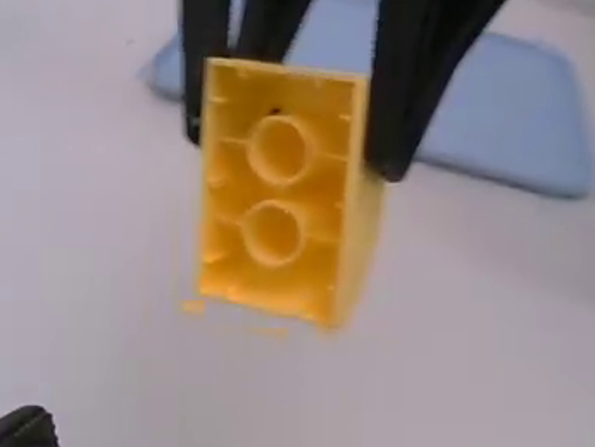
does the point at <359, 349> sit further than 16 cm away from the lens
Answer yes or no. Yes.
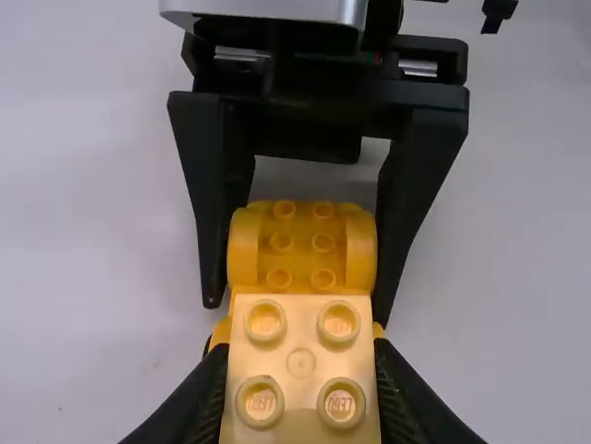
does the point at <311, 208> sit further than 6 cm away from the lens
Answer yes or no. Yes.
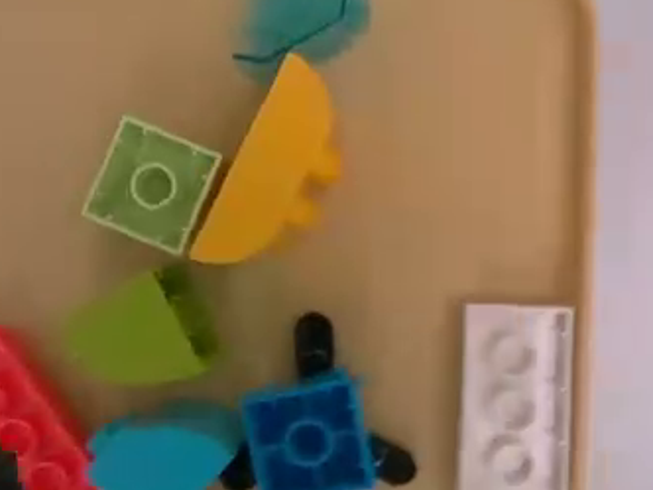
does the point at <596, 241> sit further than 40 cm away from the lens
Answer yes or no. No.
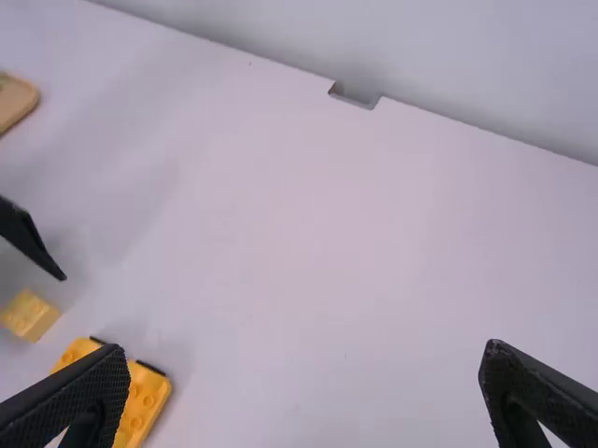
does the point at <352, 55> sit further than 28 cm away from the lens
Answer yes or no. Yes.
